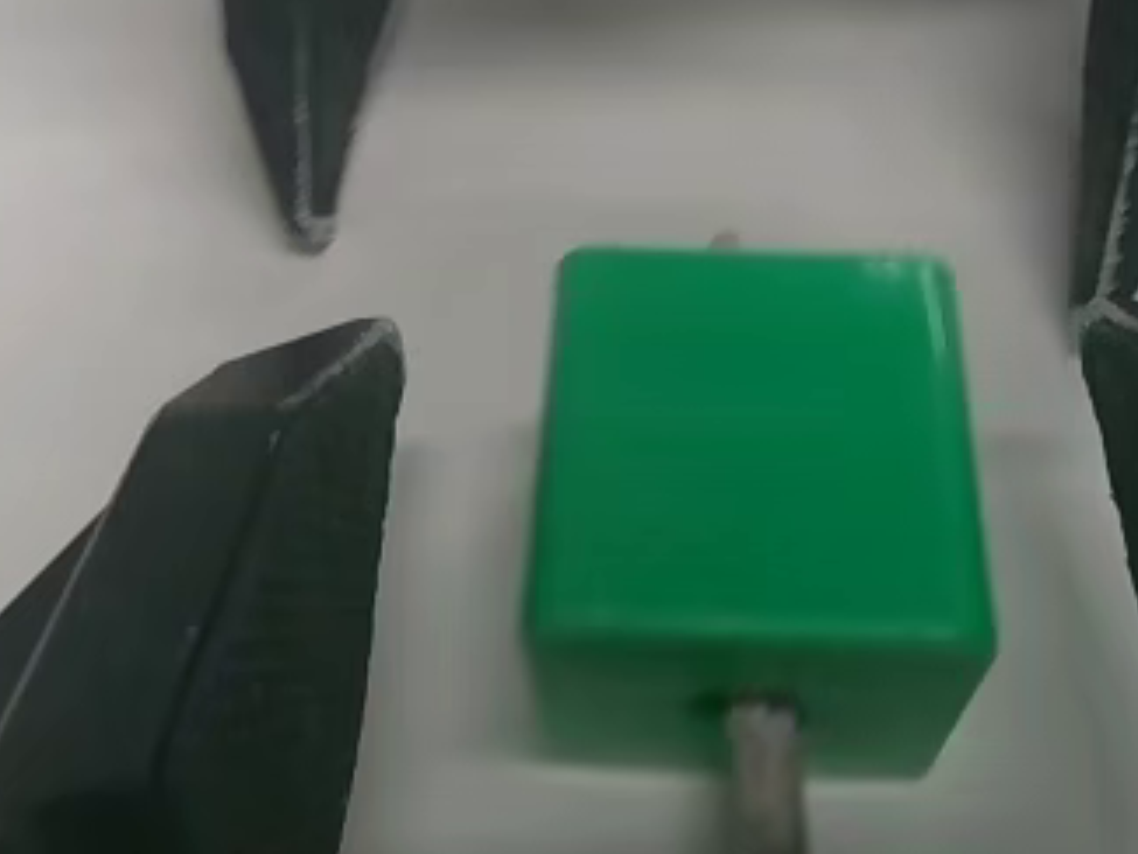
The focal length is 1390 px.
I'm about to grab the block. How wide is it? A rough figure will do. 0.03 m
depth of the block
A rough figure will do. 0.09 m
